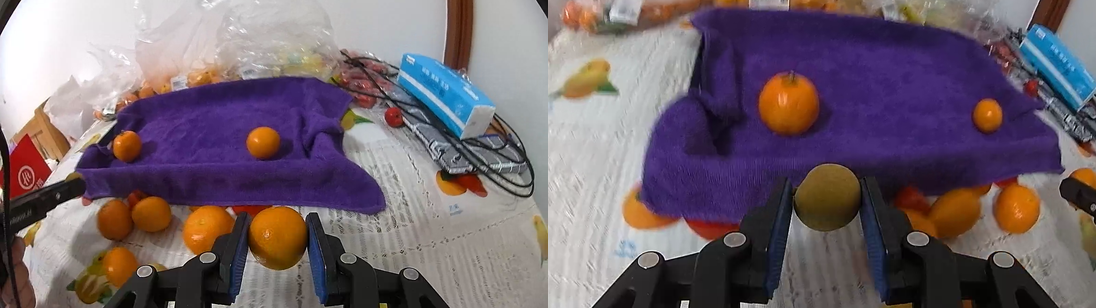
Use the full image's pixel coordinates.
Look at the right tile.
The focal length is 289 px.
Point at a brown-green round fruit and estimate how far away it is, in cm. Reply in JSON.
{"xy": [827, 198], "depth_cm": 10.6}
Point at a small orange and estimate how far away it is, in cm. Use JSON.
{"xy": [988, 115], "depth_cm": 24.8}
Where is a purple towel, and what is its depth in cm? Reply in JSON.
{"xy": [853, 86], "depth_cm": 27.4}
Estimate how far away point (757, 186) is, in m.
0.150
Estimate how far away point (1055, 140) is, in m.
0.222
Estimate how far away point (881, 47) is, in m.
0.338
